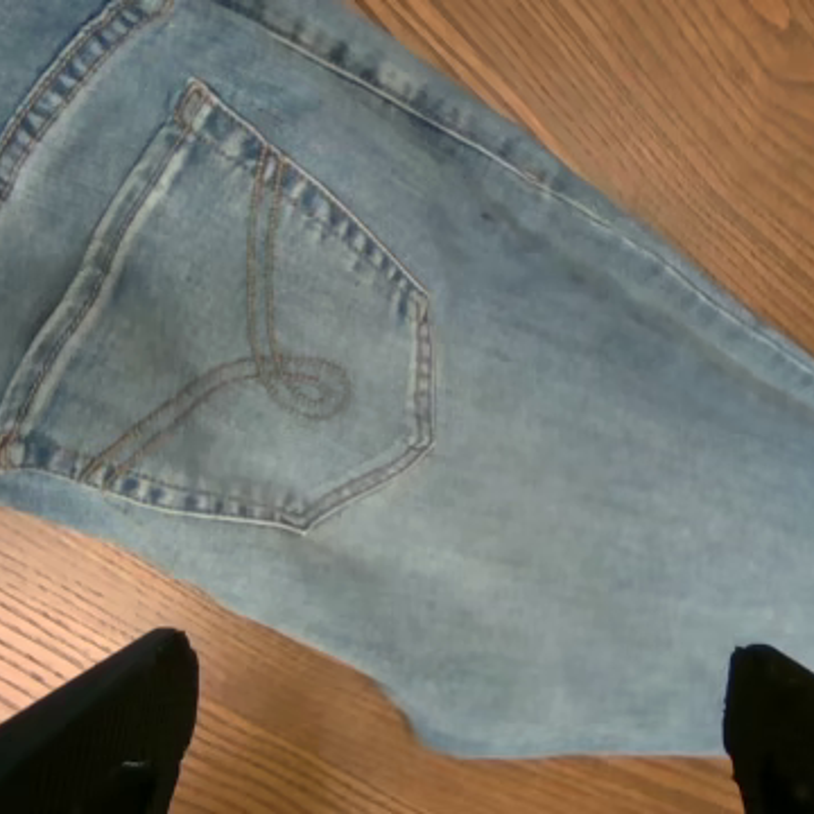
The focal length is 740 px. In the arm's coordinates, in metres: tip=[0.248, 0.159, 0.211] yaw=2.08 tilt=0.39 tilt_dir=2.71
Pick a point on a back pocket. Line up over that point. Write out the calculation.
Back pocket: pixel (220, 394)
Going straight down, the gripper lands at: (290, 372)
Error right in the picture ≈ -0.027 m
Error up in the picture ≈ -0.008 m
Picture right, in the arm's axes = (cos(yaw), sin(yaw)) = (cos(2.08), sin(2.08)) = (-0.487, 0.873)
Picture up, in the arm's axes = (-sin(yaw), cos(yaw)) = (-0.873, -0.487)
Move = error right · picture right + error up · picture up = -0.027 · (-0.487, 0.873) + (-0.008) · (-0.873, -0.487) = (0.020, -0.020) m
Target = tip + move = (0.248, 0.159) + (0.020, -0.020) = (0.268, 0.139) m
Length of the move = √(0.020² + (-0.020)²) = 0.028 m
Lined up before moving (within 0.02 m)? 0.028 ≥ 0.02, so no
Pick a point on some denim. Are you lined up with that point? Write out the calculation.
Denim: pixel (179, 279)
Going straight down, the gripper lands at: (290, 372)
Error right in the picture ≈ -0.039 m
Error up in the picture ≈ 0.038 m
Picture right, in the arm's axes = (cos(yaw), sin(yaw)) = (cos(2.08), sin(2.08)) = (-0.487, 0.873)
Picture up, in the arm's axes = (-sin(yaw), cos(yaw)) = (-0.873, -0.487)
Move = error right · picture right + error up · picture up = -0.039 · (-0.487, 0.873) + 0.038 · (-0.873, -0.487) = (-0.014, -0.053) m
Target = tip + move = (0.248, 0.159) + (-0.014, -0.053) = (0.234, 0.106) m
Length of the move = √((-0.014)² + (-0.053)²) = 0.055 m
Lined up (within 0.02 m)? 0.055 ≥ 0.02, so no
